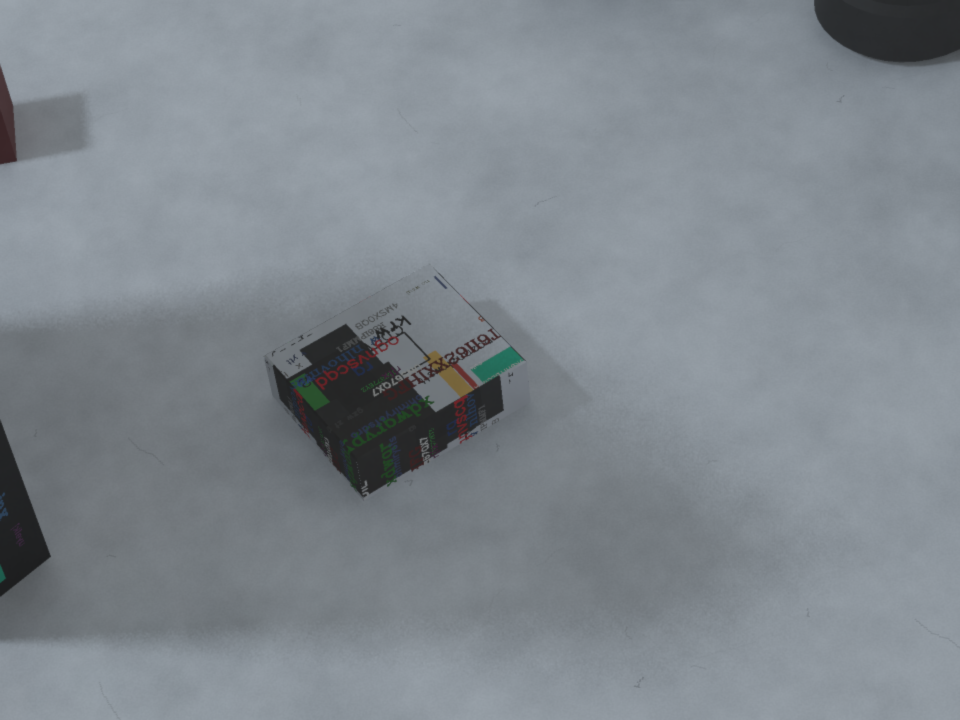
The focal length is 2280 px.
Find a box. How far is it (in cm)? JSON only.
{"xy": [397, 380], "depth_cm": 94.4}
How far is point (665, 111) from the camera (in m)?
1.078
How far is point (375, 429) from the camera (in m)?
0.928
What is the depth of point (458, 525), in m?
0.927
